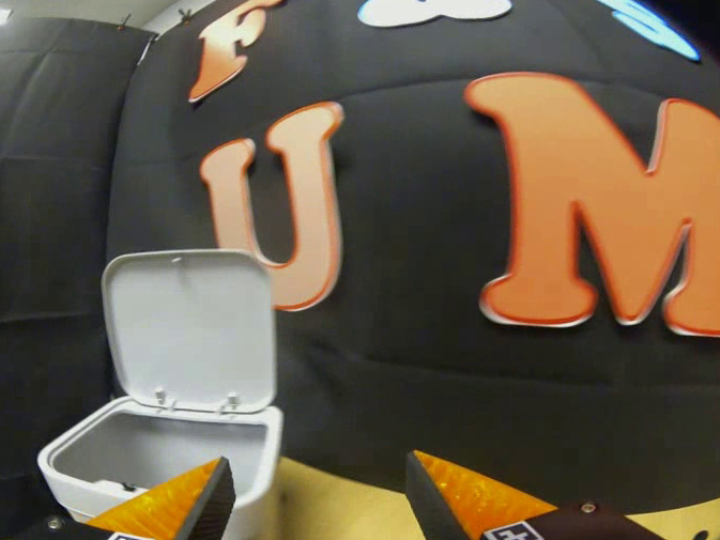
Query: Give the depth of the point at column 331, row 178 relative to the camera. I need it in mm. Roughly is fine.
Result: Roughly 416 mm from the viewpoint.
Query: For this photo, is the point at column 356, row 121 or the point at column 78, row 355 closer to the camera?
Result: It looks like the point at column 356, row 121 is nearer.
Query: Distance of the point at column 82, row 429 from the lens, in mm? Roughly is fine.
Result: 225 mm or so.
